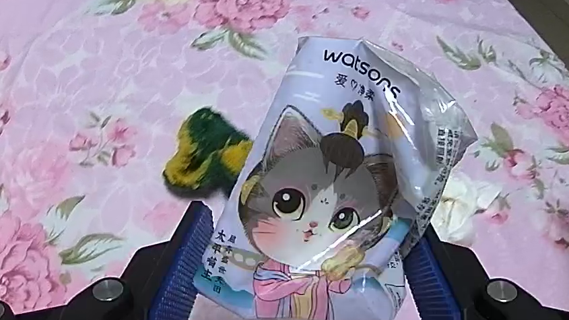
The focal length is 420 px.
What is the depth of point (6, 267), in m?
0.164
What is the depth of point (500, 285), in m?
0.073
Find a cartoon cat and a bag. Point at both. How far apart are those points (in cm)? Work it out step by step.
Cartoon cat: at (314, 204), depth ≈ 9.4 cm
Bag: at (359, 143), depth ≈ 9.4 cm
Gap across the image ≈ 1.7 cm
Depth gap = 9.4 − 9.4 = 0.0 cm
Straight-line distance = √(gap across the image² + depth gap²) = √(1.7² + 0.0²) = 1.7 cm
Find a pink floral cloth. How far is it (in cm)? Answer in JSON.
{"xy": [4, 155], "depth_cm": 20.4}
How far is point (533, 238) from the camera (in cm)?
22.4
